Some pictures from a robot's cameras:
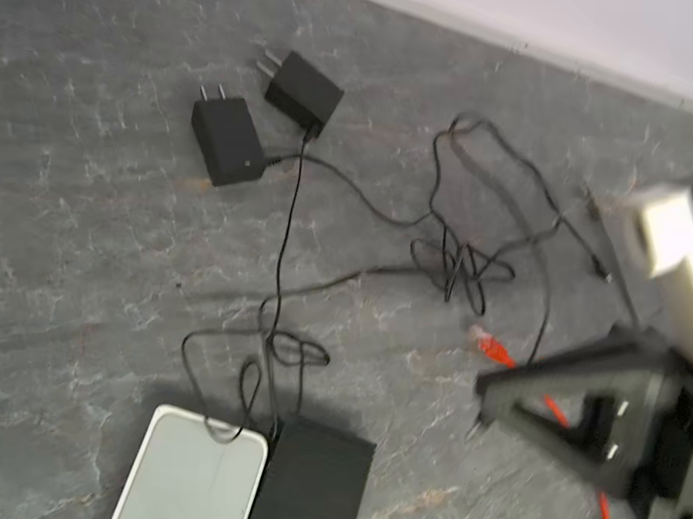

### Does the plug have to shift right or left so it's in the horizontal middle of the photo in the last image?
right

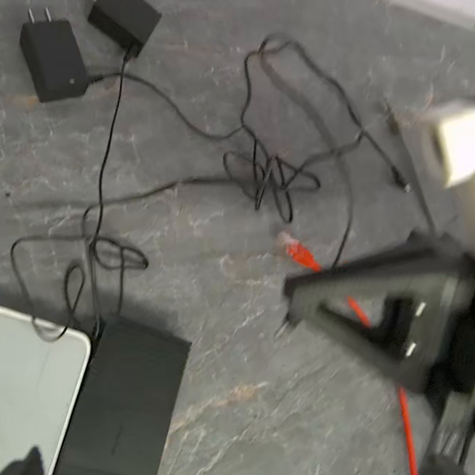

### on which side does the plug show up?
left

